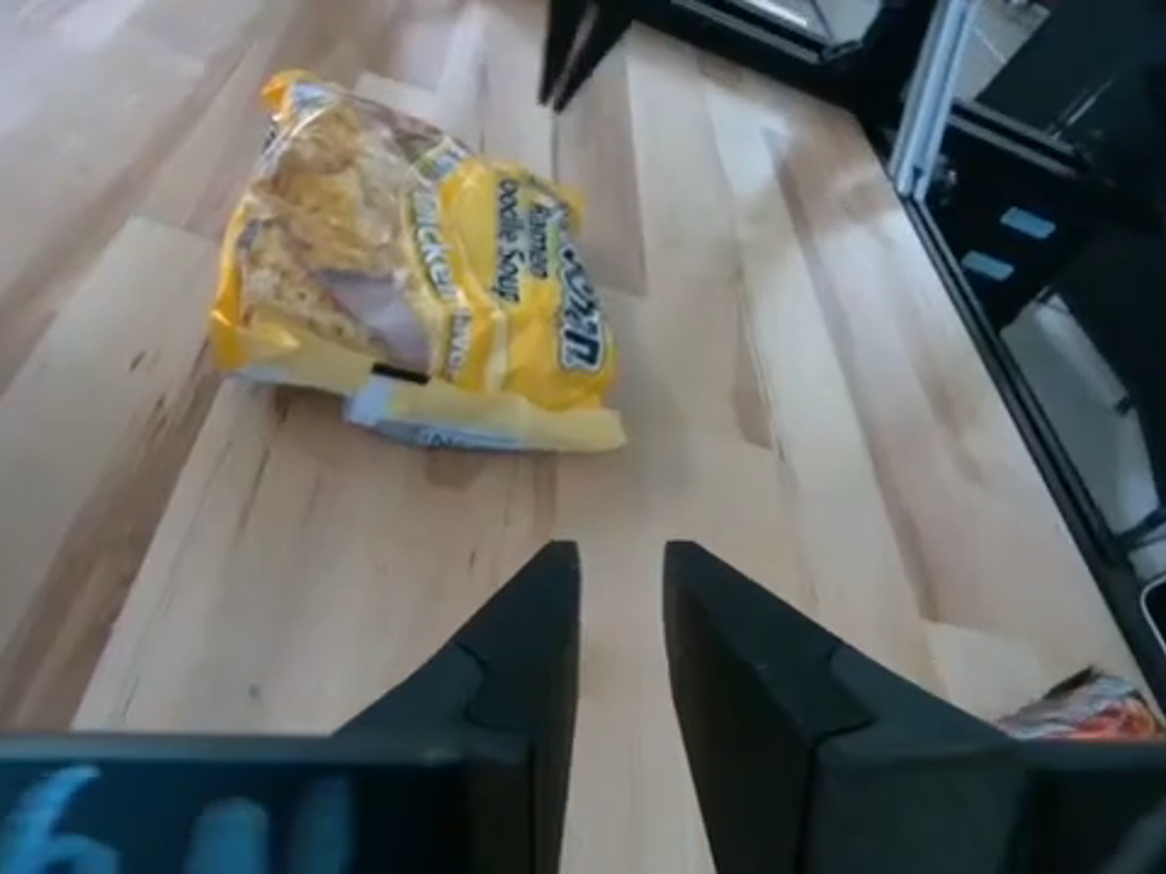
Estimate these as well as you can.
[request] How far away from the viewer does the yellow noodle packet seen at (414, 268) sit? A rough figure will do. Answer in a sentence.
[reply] Measured from the camera, the yellow noodle packet seen at (414, 268) is 8 inches away.
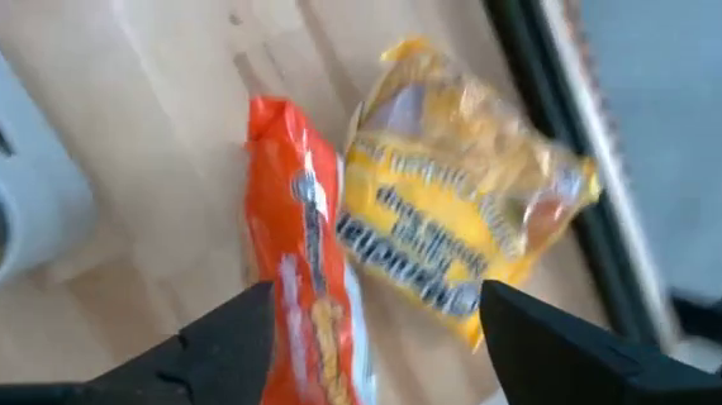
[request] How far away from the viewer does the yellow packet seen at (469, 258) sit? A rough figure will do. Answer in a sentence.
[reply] Measured from the camera, the yellow packet seen at (469, 258) is 8 inches away.
